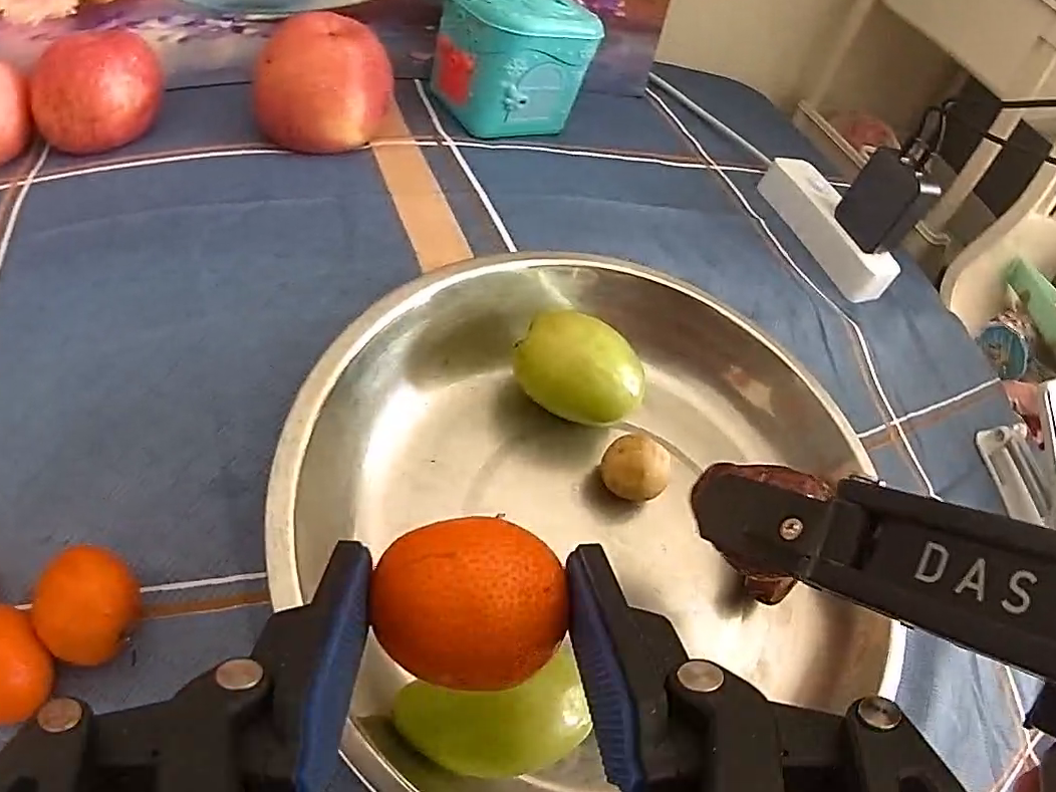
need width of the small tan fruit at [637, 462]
2.6 cm

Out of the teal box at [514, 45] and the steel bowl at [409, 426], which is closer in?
The steel bowl

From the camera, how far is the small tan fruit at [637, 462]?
21.0 cm

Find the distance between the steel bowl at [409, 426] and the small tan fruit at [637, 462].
8.2 cm

